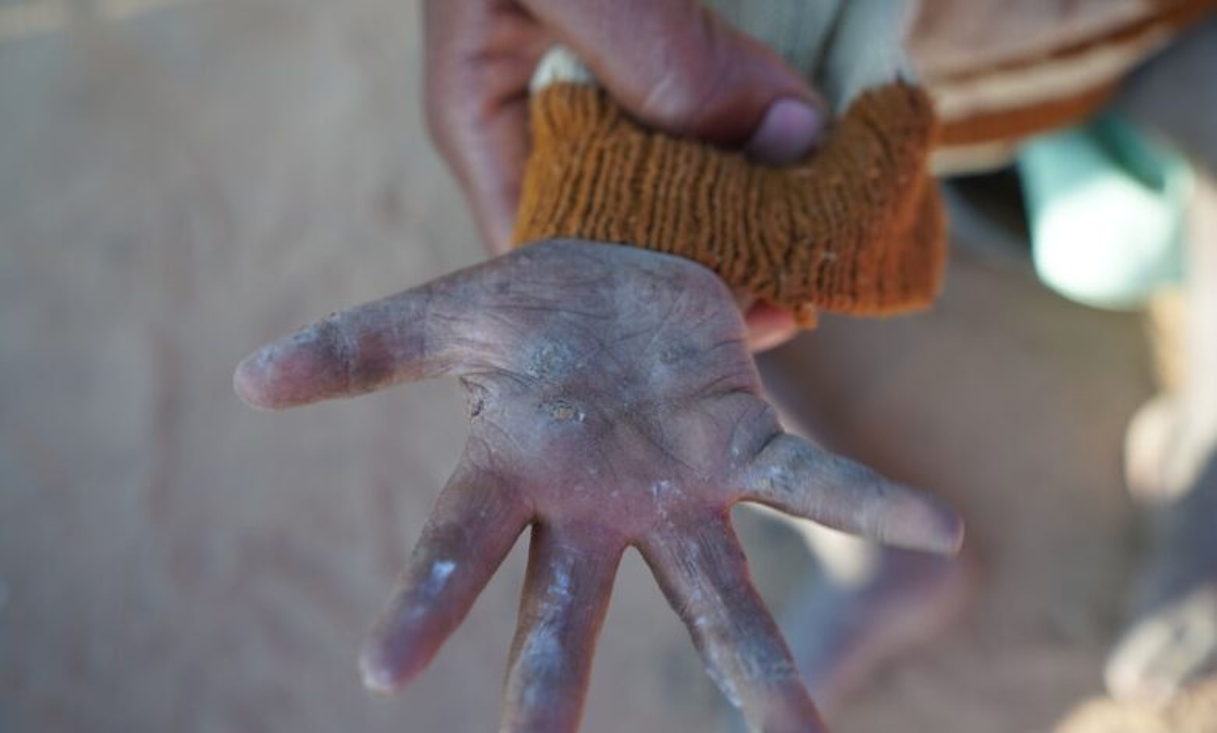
the folded orange cloth at pixel (x=748, y=205) distance to camera:
32.4 cm
which farther pixel (x=542, y=454) vs pixel (x=876, y=588):
pixel (x=876, y=588)
camera-to-pixel (x=989, y=627) distance:
46.0 cm
viewer distance to pixel (x=698, y=63):
32.6 cm
3D distance between pixel (x=876, y=588) and the folded orange cloth at pixel (x=748, y=205):
17.2 cm
